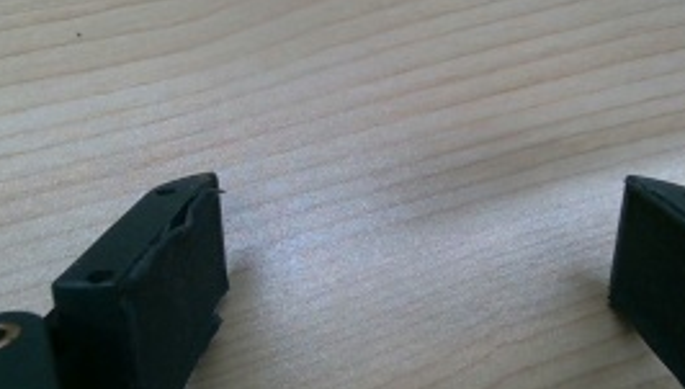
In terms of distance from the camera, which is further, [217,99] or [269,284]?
[217,99]

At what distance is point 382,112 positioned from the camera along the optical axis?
0.123 meters

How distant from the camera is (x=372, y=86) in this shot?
0.127 m

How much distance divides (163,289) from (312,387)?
0.038 metres

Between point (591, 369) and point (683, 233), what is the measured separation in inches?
1.43

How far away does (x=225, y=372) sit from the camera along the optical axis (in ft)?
0.325

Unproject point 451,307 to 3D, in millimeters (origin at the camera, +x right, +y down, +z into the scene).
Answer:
(20, 21, 103)

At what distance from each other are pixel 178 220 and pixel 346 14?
80mm

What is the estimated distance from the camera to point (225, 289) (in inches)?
4.02

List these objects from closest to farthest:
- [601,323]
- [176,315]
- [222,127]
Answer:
[176,315]
[601,323]
[222,127]

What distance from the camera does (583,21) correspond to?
0.134 meters

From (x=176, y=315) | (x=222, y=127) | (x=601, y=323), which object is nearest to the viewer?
(x=176, y=315)

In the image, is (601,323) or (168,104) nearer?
(601,323)

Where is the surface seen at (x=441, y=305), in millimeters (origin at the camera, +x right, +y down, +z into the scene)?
(18, 20, 103)

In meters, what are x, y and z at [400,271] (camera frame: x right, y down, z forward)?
(0.011, 0.015, 0.106)

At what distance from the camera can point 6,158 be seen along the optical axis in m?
0.121

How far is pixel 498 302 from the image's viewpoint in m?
0.103

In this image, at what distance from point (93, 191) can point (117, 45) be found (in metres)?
0.040

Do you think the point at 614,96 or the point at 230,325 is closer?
the point at 230,325

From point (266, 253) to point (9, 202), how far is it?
0.055 m

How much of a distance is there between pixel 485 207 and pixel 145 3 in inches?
3.84

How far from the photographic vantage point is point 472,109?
4.85 inches

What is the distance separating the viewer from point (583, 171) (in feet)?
0.378
